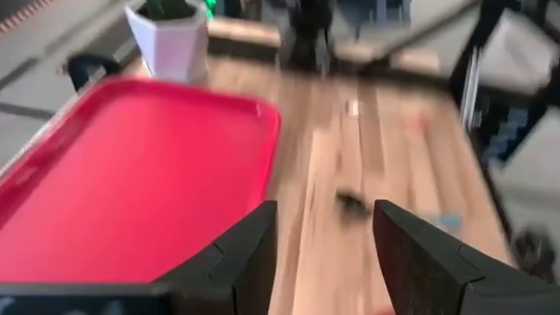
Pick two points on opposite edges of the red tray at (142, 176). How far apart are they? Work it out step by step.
Physical size ≈ 36.3 cm
Edges: (0, 180), (267, 180)
Size in the image = 267 - 0 = 267 px
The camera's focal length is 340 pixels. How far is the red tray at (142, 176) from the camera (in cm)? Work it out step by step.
Depth = focal length * physical size / size in the image = 340 * 36.3 / 267 = 46.2 cm
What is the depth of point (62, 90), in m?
1.90
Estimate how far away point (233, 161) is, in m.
0.56
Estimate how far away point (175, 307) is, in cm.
3.6
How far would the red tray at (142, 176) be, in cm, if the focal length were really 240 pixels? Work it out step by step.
Depth = focal length * physical size / size in the image = 240 * 36.3 / 267 = 32.6 cm
